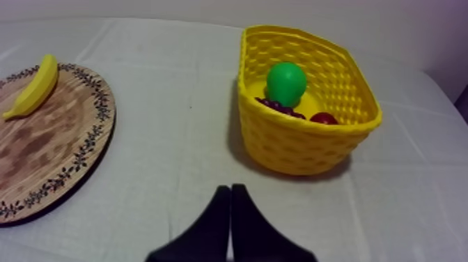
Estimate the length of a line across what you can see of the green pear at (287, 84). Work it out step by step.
Physical span ≈ 6.1 cm
Opposite edges: (267, 74), (304, 92)
Apparent span = √((304 - 267)² + (92 - 74)²) = 41 px
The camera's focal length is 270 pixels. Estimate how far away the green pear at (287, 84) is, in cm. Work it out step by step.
Distance from the camera = focal length · physical span / apparent span = 270 · 6.1 / 41 = 40.2 cm
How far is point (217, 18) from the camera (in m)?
0.598
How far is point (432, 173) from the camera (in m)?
0.391
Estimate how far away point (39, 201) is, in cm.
23.3
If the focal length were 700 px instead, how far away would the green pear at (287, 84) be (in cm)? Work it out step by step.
Distance from the camera = focal length · physical span / apparent span = 700 · 6.1 / 41 = 104.1 cm
